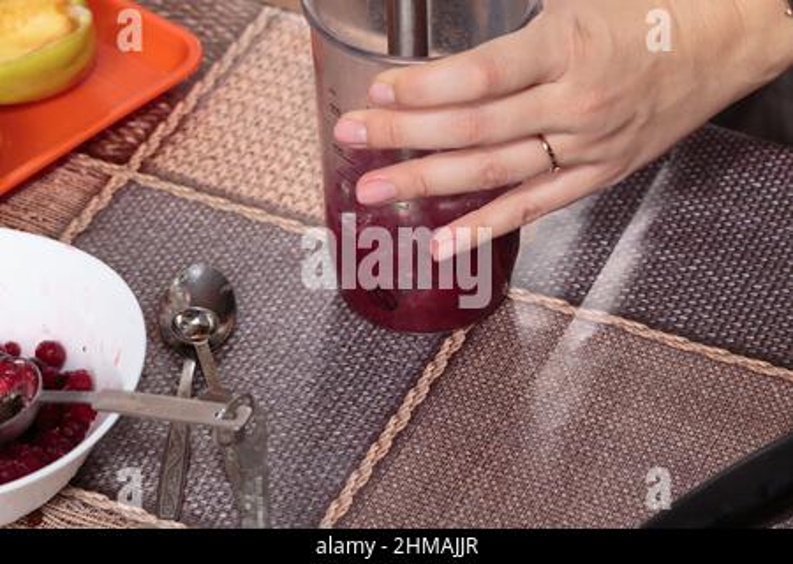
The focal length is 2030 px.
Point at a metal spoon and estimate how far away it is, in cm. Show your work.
Pixel: (210, 332)
Edge pixels: (168, 519), (205, 265)
Apparent span = √((205 - 168)² + (519 - 265)²) = 257 px
Physical span ≈ 12.0 cm
Distance from the camera = focal length × physical span / apparent span = 2030 × 12.0 / 257 = 94.8 cm
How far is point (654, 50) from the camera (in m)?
0.928
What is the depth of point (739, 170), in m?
1.037
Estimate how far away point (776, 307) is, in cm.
97.1
